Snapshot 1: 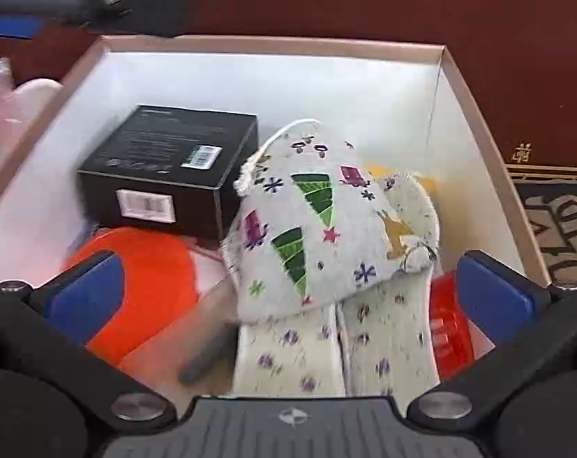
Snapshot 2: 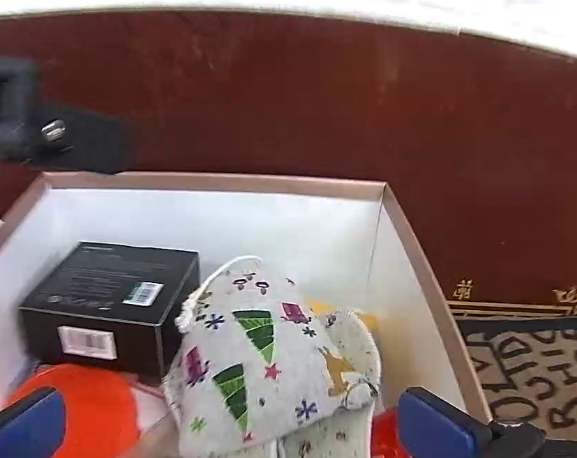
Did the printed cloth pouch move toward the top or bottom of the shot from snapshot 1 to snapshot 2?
bottom
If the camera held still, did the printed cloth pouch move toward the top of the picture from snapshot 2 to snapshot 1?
yes
